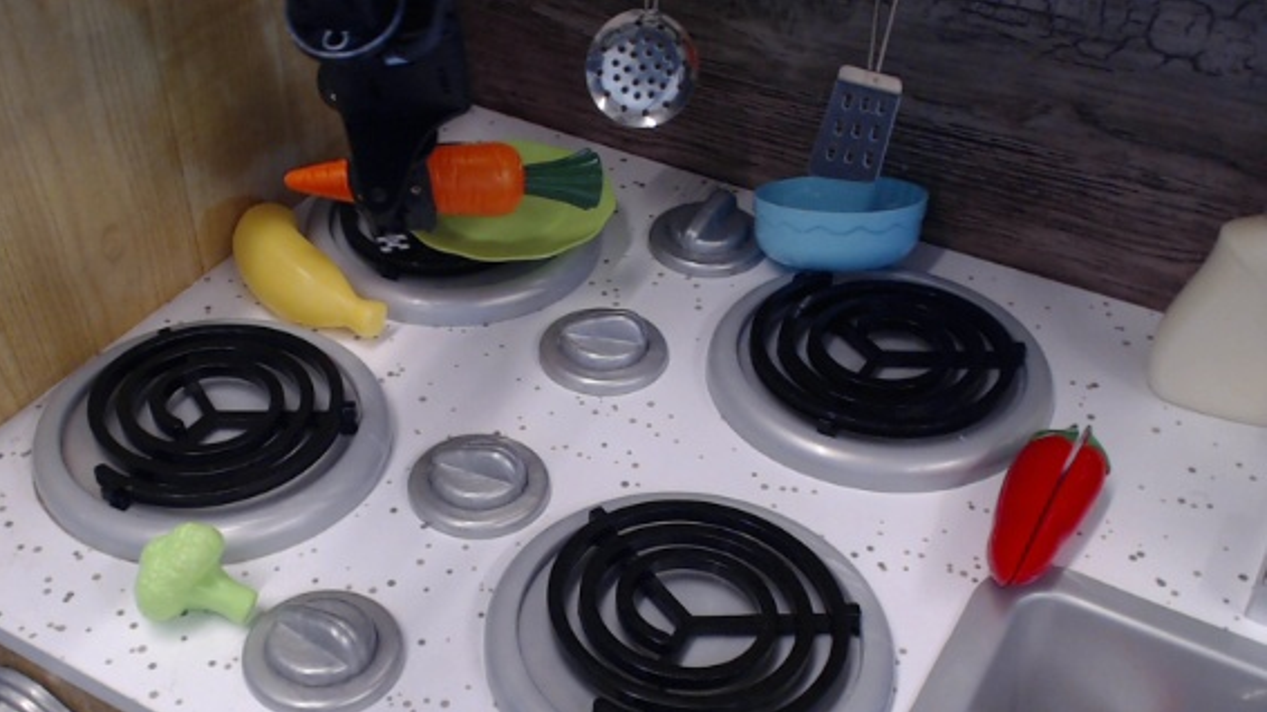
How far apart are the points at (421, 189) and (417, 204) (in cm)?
1.0
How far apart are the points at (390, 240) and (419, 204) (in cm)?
2.1
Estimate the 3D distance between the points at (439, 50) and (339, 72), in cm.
3.6
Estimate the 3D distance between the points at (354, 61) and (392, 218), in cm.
6.1
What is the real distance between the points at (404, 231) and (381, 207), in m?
0.022
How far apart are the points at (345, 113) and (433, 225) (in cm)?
6.2
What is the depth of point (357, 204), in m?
0.509
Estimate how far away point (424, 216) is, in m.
0.521
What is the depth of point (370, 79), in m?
0.468
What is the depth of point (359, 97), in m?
0.477
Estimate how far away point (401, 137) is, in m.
0.489
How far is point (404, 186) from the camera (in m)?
0.500
